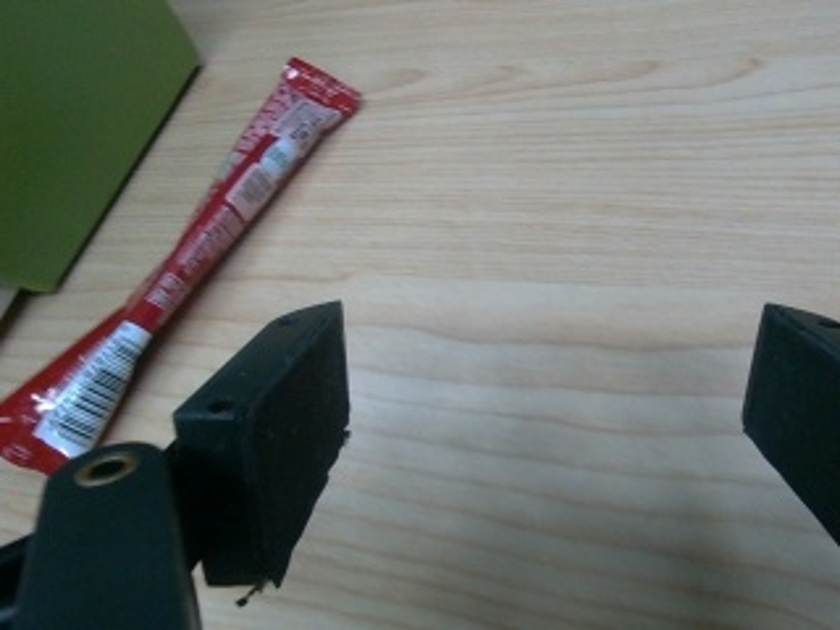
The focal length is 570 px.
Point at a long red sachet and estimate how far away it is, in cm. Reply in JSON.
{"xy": [43, 426], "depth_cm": 13.4}
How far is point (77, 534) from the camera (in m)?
0.05
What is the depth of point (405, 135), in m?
0.19
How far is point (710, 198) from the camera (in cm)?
16.0
